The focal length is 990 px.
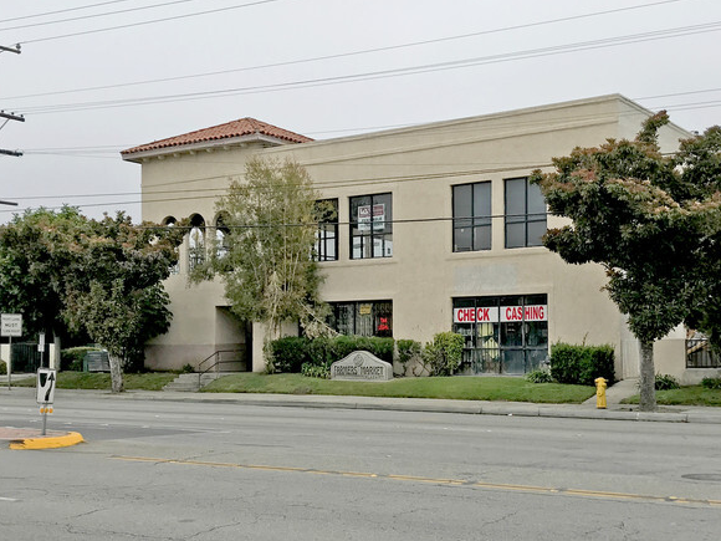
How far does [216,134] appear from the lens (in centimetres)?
3933

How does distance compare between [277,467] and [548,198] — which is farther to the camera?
[548,198]

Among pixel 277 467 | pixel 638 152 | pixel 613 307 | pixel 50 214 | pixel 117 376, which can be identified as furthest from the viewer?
pixel 50 214

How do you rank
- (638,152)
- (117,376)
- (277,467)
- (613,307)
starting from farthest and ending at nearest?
(117,376), (613,307), (638,152), (277,467)

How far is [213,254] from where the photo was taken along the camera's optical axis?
3657cm

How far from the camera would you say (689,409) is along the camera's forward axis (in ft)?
78.6

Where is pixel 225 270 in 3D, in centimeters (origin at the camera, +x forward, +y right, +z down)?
(3551, -480, 0)

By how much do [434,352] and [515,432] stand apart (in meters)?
14.2

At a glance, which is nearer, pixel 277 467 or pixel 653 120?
pixel 277 467

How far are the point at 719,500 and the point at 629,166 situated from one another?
1460 cm

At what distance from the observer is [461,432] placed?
18.7 m

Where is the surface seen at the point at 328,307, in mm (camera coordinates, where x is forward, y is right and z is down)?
(36008, -1143, 1347)

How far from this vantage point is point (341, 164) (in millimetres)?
36334

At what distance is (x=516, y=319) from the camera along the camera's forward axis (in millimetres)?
32144

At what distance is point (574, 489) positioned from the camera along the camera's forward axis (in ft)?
36.3

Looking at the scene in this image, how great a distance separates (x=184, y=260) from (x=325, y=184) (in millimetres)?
8143

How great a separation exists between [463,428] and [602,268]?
12250mm

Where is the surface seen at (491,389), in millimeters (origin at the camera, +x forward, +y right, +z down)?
(28240, 3729, 3391)

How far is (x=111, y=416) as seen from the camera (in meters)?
23.9

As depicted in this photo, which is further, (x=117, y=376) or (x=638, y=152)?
(x=117, y=376)

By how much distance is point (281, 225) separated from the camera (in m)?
34.7

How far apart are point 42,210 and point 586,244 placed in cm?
4924

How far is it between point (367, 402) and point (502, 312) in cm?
679
